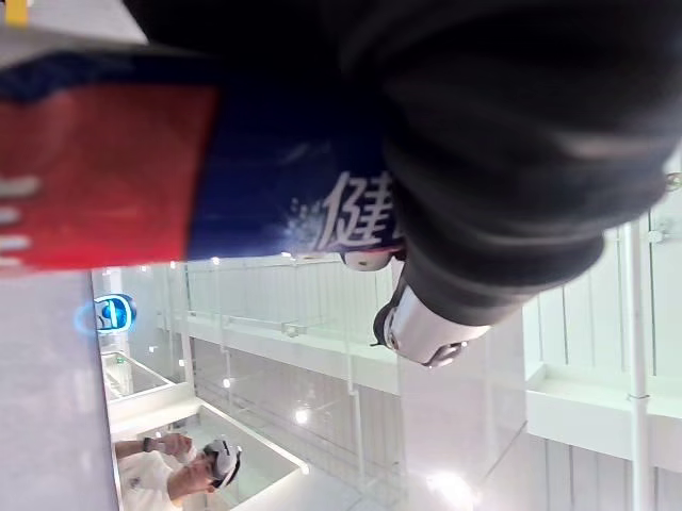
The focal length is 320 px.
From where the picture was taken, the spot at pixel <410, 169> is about 0.065 m away.
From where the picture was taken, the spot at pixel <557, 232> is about 0.062 m away.
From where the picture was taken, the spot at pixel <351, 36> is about 0.056 m away.
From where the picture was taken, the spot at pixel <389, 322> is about 0.215 m away.
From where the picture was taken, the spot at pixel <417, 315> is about 0.123 m away.
